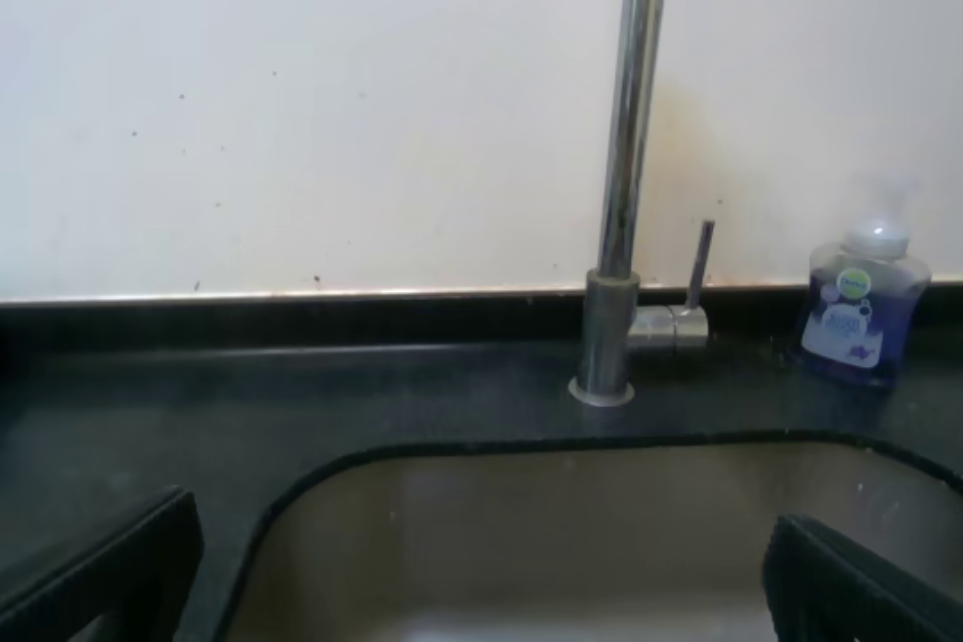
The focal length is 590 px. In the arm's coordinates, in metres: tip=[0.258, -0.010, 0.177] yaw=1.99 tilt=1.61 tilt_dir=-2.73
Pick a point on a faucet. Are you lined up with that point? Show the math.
Faucet: at (623, 213)
Where the gripper would land if it went straight down: below the image
Offset right in the image ≈ 0.088 m
Offset up in the image ≈ 0.315 m
Image right, in the arm's axes = (cos(yaw), sin(yaw)) = (cos(1.99), sin(1.99)) = (-0.407, 0.913)
Image up, in the arm's axes = (-sin(yaw), cos(yaw)) = (-0.913, -0.407)
Move = offset right * image right + offset up * image up = 0.088 * (-0.407, 0.913) + 0.315 * (-0.913, -0.407) = (-0.323, -0.048) m
New position = tip + move = (0.258, -0.010) + (-0.323, -0.048) = (-0.065, -0.058) m
Distance to move = sqrt((-0.323)^2 + (-0.048)^2) = 0.327 m
Lined up (within 0.02 m)? 0.327 >= 0.02, so no
